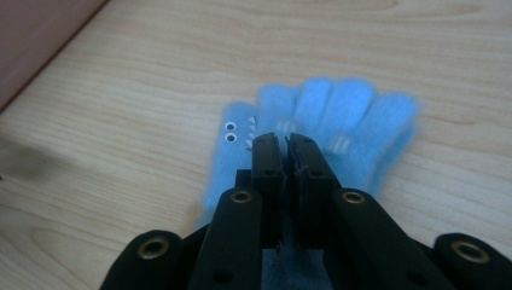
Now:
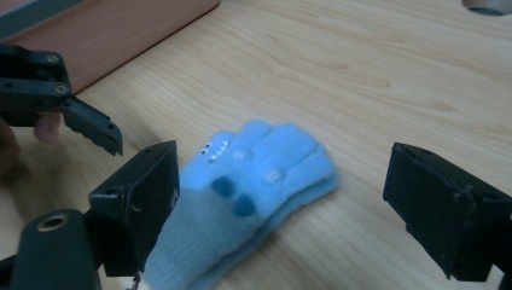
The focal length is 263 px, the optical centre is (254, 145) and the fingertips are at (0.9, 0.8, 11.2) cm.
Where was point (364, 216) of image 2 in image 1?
[458, 158]
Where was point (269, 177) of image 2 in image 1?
[338, 146]
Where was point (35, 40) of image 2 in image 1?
out of view
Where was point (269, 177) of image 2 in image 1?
[337, 147]
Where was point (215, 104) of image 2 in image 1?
[199, 86]
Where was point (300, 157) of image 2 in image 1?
[363, 109]
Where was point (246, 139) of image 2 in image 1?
[277, 109]
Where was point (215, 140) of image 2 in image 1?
[236, 119]
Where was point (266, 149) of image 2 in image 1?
[312, 115]
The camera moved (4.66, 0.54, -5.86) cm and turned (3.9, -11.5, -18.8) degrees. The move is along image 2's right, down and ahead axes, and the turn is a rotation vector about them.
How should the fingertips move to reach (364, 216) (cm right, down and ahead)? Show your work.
In image 1: (458, 158)
Lens distortion: small
Corrected for the turn = (458, 158) rotated by (-3.9, 11.5, 18.8) degrees = (540, 270)
Parallax in x = 540 - 364 = 176 px
Pixels from centre = 540 - 254 = 286 px
Depth = (focal length * move right - pixels from centre * move ahead) / parallax = (263 * 4.66 - 286 * (-5.86)) / 176 = (1225.58 - (-1675.96)) / 176 = 2901.54 / 176 = 16.5 cm
Right of the camera = (x - centre x) * depth / focal length = (364 - 254) * 16.5 / 263 = 6.9 cm
Down from the camera = (y - centre y) * depth / focal length = (216 - 145) * 16.5 / 263 = 4.5 cm
From the fingertips = (right, down, depth) - fingertips = (6.9, 4.5, 16.5) - (0.9, 0.8, 11.2) = (6.0, 3.7, 5.3) cm
Between the fingers? no
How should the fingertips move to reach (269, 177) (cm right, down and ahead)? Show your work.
In image 1: (338, 146)
Lens distortion: small
Corrected for the turn = (338, 146) rotated by (-3.9, 11.5, 18.8) degrees = (392, 203)
Parallax in x = 392 - 269 = 123 px
Pixels from centre = 392 - 254 = 138 px
Depth = (focal length * move right - pixels from centre * move ahead) / parallax = (263 * 4.66 - 138 * (-5.86)) / 123 = (1225.58 - (-808.68)) / 123 = 2034.26 / 123 = 16.5 cm
Right of the camera = (x - centre x) * depth / focal length = (269 - 254) * 16.5 / 263 = 0.9 cm
Down from the camera = (y - centre y) * depth / focal length = (177 - 145) * 16.5 / 263 = 2.0 cm
From the fingertips = (right, down, depth) - fingertips = (0.9, 2.0, 16.5) - (0.9, 0.8, 11.2) = (0.0, 1.2, 5.3) cm
Between the fingers? no
